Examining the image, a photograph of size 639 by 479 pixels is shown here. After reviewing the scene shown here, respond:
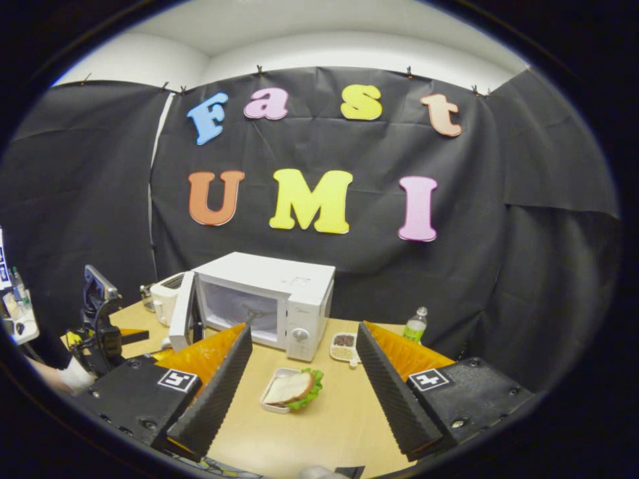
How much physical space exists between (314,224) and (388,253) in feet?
1.150

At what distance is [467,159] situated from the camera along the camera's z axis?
72.5cm

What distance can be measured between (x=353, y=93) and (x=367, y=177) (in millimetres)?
508

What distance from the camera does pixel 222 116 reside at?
0.868m

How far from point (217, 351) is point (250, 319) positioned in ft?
2.066

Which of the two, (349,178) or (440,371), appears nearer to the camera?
(440,371)

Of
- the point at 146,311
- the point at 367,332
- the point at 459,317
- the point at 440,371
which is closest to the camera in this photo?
the point at 440,371

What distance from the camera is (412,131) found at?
78.4 cm

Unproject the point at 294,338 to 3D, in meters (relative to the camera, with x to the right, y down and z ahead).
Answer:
(-0.059, 0.289, 0.494)

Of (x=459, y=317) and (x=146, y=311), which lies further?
(x=459, y=317)

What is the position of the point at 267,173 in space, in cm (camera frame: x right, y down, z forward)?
(-23.0, -34.6, 91.6)

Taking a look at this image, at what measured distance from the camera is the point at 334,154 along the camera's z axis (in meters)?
0.887

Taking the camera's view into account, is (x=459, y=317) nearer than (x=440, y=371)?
No

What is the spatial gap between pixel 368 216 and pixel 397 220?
0.127m

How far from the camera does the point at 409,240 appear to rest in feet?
2.775

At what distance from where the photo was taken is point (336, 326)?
30.91 inches

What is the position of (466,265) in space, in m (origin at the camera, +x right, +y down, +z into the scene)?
(0.662, 0.124, 0.781)

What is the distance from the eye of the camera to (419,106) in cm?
74.8

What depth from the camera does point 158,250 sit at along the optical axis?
3.432ft

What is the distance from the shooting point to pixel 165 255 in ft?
3.407

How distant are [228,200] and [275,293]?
2.128ft

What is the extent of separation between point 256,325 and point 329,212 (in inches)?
23.37

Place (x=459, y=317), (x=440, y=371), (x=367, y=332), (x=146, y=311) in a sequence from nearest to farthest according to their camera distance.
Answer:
(x=440, y=371) → (x=367, y=332) → (x=146, y=311) → (x=459, y=317)
